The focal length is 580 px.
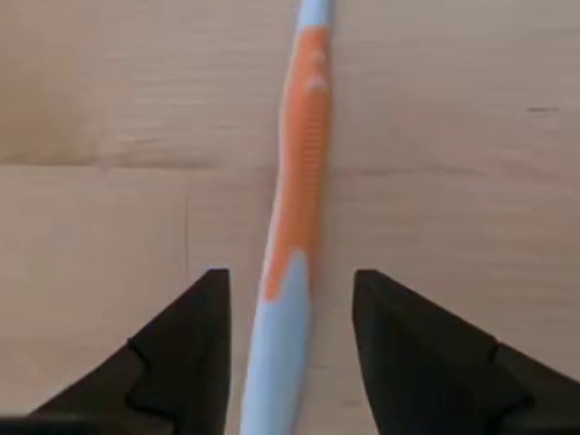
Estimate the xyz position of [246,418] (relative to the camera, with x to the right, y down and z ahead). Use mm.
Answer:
(-11, 49, 141)

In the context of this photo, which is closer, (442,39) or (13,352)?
(442,39)

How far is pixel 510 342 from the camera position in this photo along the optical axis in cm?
13.5

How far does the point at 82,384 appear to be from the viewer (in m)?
0.063

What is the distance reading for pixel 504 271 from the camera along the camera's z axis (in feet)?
0.434

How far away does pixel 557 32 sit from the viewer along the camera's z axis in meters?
0.124

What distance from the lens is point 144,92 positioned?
0.135 metres

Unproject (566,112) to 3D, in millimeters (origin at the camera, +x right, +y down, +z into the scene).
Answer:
(59, -23, 126)

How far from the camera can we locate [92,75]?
136 mm

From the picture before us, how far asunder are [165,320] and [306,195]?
6.1 cm

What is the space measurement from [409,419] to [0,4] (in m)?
0.132

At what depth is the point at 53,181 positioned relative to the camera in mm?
141

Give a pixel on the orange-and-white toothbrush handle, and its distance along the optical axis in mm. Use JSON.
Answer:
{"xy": [290, 244], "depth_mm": 136}

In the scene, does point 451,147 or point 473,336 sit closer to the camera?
point 473,336

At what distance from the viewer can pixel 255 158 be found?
13.5 centimetres

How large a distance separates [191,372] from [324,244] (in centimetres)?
7.3

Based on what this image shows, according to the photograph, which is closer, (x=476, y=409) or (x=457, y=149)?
(x=476, y=409)

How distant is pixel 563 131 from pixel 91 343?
122 millimetres
